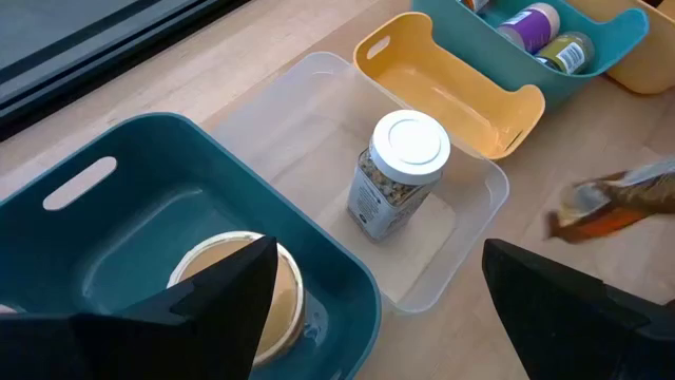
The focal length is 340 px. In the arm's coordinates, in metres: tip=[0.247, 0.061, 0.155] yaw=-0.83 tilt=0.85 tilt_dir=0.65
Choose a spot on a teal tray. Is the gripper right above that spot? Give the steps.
Teal tray: pixel (94, 227)
Where the gripper would land: (332, 323)
Offset right in the image ~ -0.174 m
Offset up in the image ~ 0.059 m
Image right, in the arm's axes = (cos(yaw), sin(yaw)) = (cos(-0.83), sin(-0.83)) = (0.675, -0.738)
Image up, in the arm's axes = (-sin(yaw), cos(yaw)) = (0.738, 0.675)
Move = offset right * image right + offset up * image up = -0.174 * (0.675, -0.738) + 0.059 * (0.738, 0.675) = (-0.074, 0.168) m
Goal = tip + move = (0.247, 0.061) + (-0.074, 0.168) = (0.173, 0.229) m
Distance to move = sqrt((-0.074)**2 + 0.168**2) = 0.184 m
Lined up (within 0.02 m)? 0.184 >= 0.02, so no
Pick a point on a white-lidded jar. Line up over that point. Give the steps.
White-lidded jar: pixel (400, 172)
Where the gripper would land: (332, 323)
Offset right in the image ~ 0.028 m
Offset up in the image ~ 0.064 m
Image right, in the arm's axes = (cos(yaw), sin(yaw)) = (cos(-0.83), sin(-0.83)) = (0.675, -0.738)
Image up, in the arm's axes = (-sin(yaw), cos(yaw)) = (0.738, 0.675)
Move = offset right * image right + offset up * image up = 0.028 * (0.675, -0.738) + 0.064 * (0.738, 0.675) = (0.066, 0.023) m
Goal = tip + move = (0.247, 0.061) + (0.066, 0.023) = (0.313, 0.084) m
Distance to move = sqrt(0.066**2 + 0.023**2) = 0.070 m
Already lined up (within 0.02 m)? 0.070 >= 0.02, so no
